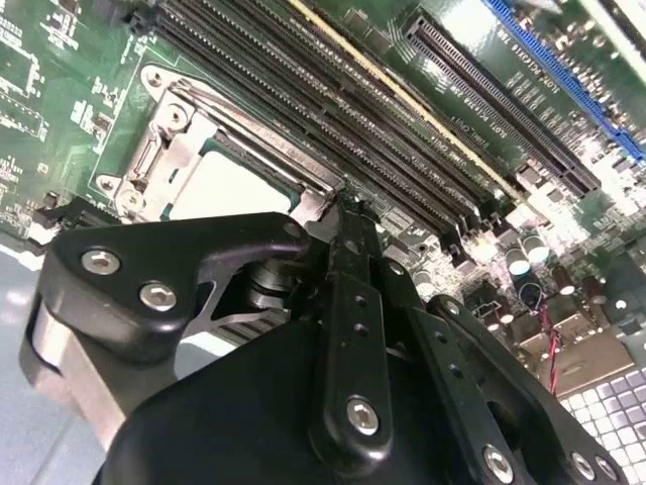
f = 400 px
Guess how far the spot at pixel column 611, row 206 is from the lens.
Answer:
about 15.6 centimeters
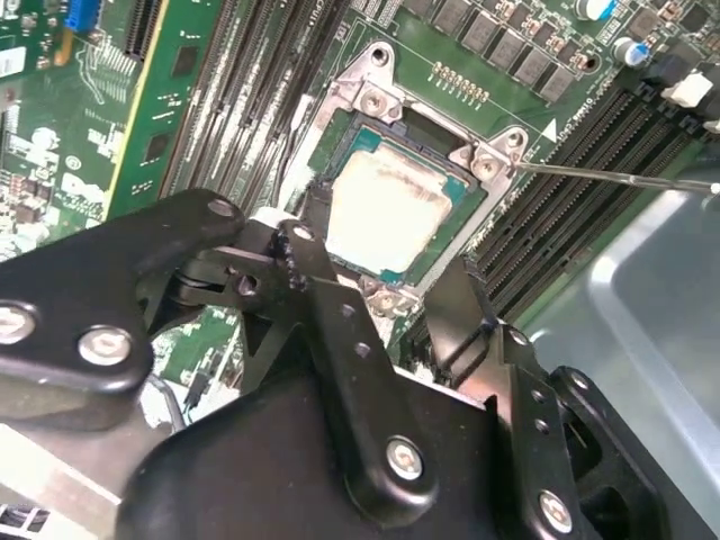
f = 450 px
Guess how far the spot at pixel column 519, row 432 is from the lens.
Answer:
about 8.0 centimeters
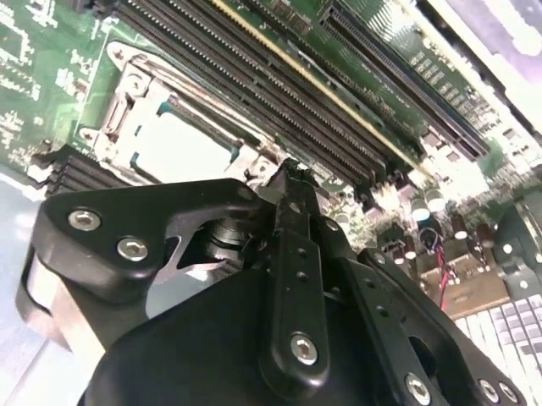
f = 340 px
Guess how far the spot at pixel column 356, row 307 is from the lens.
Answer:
about 8.1 centimeters
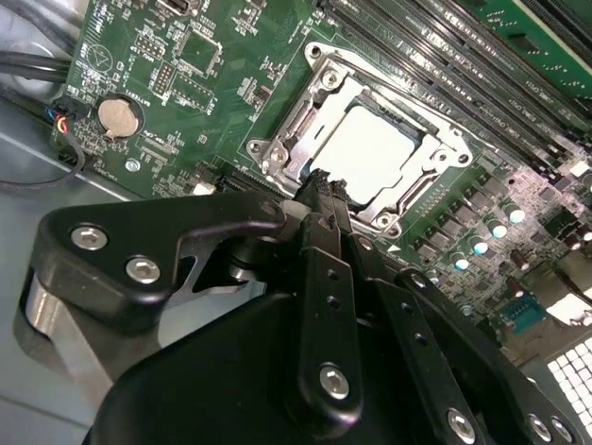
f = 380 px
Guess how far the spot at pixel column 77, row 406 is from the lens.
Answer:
about 12.6 centimeters
